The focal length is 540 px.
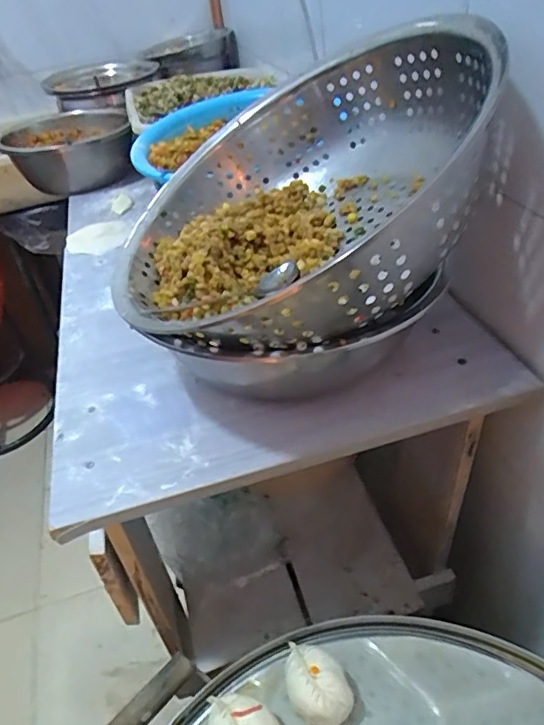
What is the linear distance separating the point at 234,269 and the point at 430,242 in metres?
0.254

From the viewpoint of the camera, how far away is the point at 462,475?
24.96 inches

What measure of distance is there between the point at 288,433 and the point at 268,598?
343mm

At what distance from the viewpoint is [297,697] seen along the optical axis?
1.656 feet

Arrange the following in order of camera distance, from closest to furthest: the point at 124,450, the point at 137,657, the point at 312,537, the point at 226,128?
the point at 124,450, the point at 226,128, the point at 312,537, the point at 137,657

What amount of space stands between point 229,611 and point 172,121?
0.787 meters

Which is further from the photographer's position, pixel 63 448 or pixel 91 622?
pixel 91 622

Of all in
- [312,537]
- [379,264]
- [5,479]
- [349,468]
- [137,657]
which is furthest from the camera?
[5,479]

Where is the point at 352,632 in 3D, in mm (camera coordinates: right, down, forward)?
(87, 291, 583)

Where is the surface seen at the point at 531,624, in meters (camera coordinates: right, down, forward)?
(0.314, 0.317, 0.653)

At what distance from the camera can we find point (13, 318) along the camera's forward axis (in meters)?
1.707

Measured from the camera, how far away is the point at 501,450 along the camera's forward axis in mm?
631

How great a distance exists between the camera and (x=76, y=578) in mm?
1234

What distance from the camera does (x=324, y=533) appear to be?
79.6cm

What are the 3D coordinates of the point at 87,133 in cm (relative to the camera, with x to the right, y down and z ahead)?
(-41.4, -51.6, 121.5)

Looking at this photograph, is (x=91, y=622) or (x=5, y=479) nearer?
(x=91, y=622)

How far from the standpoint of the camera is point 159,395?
0.578 metres

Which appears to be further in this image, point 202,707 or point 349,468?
point 349,468

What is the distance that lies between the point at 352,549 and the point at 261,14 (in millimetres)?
1107

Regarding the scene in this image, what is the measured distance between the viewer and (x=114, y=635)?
1138 millimetres

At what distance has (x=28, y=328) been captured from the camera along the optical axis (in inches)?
67.68

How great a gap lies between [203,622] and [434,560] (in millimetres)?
327

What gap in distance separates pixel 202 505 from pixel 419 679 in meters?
0.327
